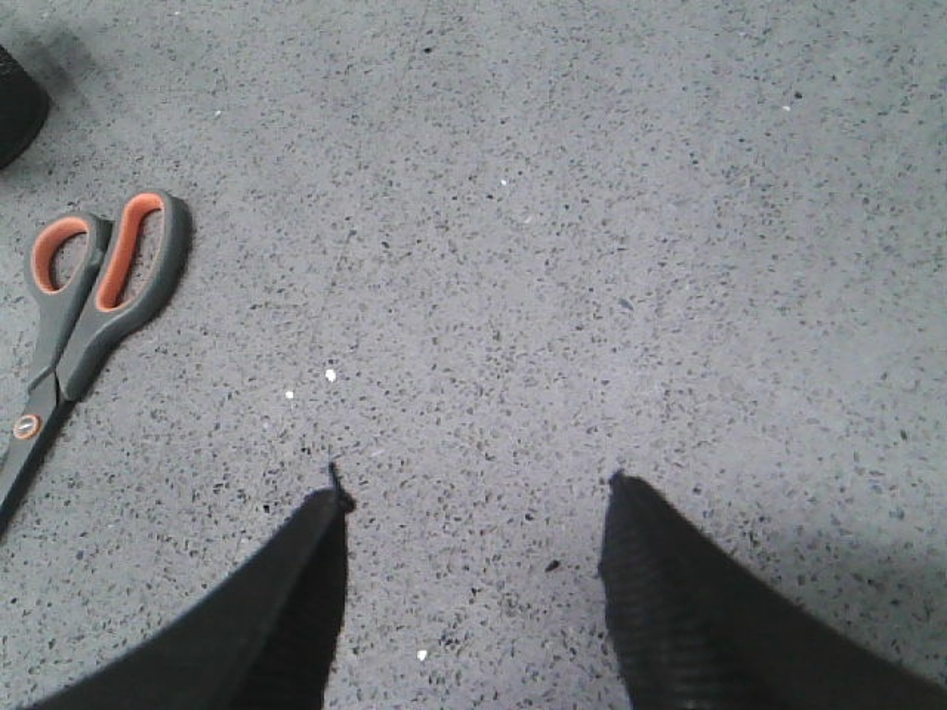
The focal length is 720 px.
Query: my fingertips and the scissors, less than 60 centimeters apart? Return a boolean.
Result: True
